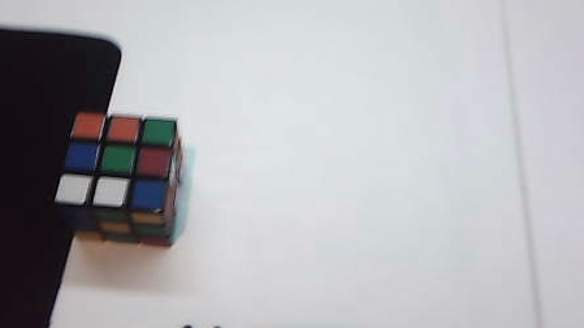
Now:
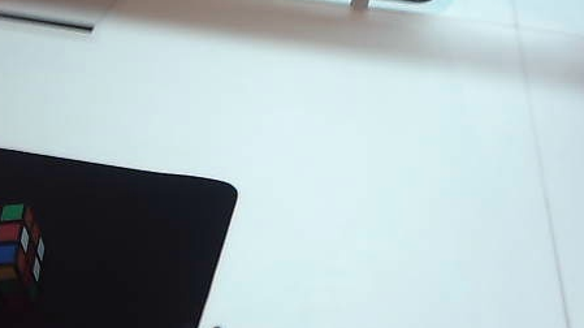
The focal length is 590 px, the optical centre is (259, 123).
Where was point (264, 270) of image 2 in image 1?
hidden
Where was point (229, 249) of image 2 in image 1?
hidden
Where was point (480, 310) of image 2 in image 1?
[419, 183]
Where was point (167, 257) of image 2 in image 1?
[29, 144]
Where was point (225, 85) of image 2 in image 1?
out of view
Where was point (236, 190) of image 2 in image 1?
[119, 49]
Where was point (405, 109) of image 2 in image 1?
out of view
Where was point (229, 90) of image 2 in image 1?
out of view
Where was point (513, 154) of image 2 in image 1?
out of view
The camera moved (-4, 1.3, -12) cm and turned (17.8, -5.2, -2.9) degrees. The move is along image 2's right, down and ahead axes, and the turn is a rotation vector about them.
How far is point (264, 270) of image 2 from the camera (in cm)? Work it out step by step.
Match in image 1: hidden, so can't triangulate
Depth ~ 48.5 cm
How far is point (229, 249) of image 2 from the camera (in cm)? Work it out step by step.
Match in image 1: hidden, so can't triangulate
Depth ~ 50.0 cm
